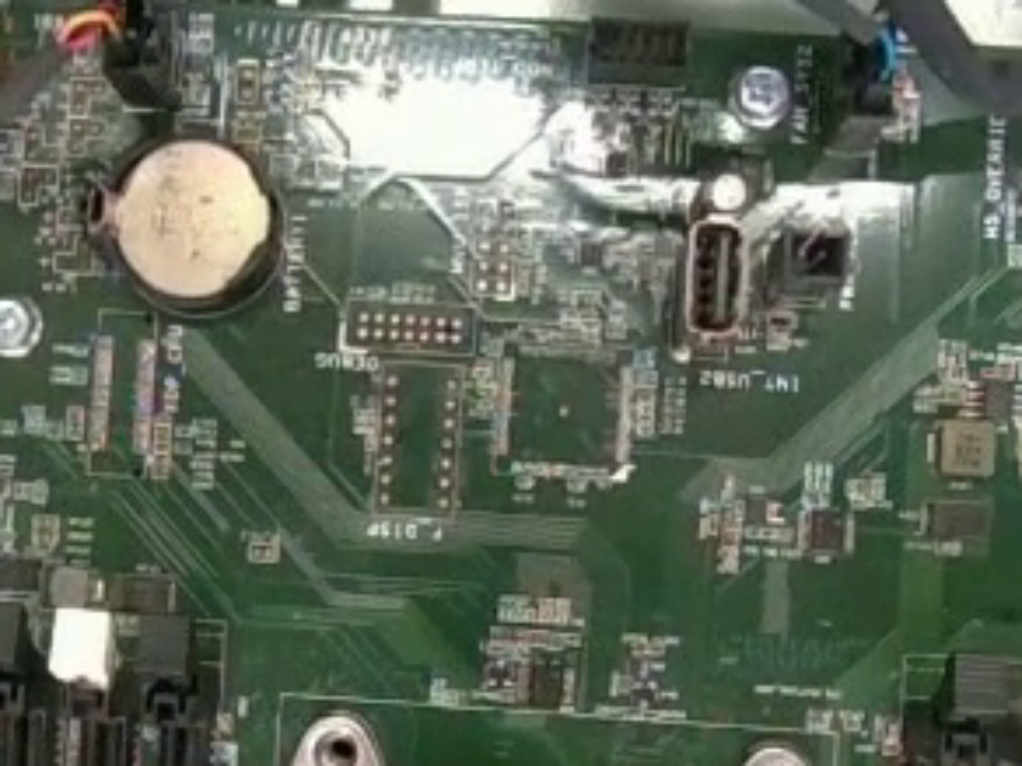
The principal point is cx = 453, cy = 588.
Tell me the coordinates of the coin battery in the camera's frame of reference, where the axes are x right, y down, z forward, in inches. -1.3, -1.8, 6.8
